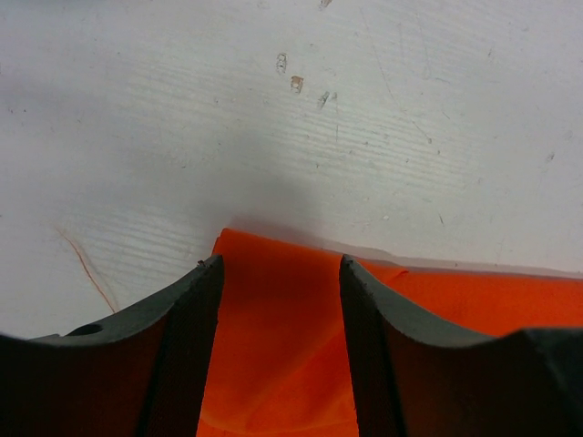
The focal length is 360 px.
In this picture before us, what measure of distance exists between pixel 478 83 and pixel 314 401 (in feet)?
0.57

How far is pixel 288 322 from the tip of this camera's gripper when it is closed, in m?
0.03

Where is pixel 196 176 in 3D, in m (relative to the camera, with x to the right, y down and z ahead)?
(-0.046, -0.021, 0.161)

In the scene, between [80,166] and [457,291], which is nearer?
[80,166]

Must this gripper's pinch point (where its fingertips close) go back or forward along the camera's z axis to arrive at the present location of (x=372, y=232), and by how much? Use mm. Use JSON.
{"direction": "forward", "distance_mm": 28}

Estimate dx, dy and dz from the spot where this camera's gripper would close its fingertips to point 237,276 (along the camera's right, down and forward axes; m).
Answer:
(-0.019, 0.001, 0.015)

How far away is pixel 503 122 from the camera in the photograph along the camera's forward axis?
6.69 inches

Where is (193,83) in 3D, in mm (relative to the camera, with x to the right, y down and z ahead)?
(-45, -59, 152)

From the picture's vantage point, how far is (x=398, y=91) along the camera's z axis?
0.16m

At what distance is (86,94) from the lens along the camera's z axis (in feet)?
0.49

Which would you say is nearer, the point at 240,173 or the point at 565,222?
the point at 240,173

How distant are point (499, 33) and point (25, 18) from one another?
0.20 meters

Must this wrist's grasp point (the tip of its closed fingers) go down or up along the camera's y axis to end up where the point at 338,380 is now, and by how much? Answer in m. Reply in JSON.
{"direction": "down", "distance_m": 0.055}

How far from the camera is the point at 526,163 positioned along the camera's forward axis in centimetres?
17.6

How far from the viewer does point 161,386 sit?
0.08 metres

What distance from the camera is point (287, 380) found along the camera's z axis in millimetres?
174

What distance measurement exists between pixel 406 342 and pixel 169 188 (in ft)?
0.42

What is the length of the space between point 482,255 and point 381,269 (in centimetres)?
5.6

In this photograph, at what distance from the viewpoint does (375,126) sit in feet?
0.54

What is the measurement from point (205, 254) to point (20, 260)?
83 millimetres

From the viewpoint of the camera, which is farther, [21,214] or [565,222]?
[565,222]

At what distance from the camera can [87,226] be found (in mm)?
161

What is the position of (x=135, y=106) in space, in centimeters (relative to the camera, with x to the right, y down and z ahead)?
(-7.0, -4.9, 15.1)

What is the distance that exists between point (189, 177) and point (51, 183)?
6.0 cm

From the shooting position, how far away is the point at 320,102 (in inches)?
6.27
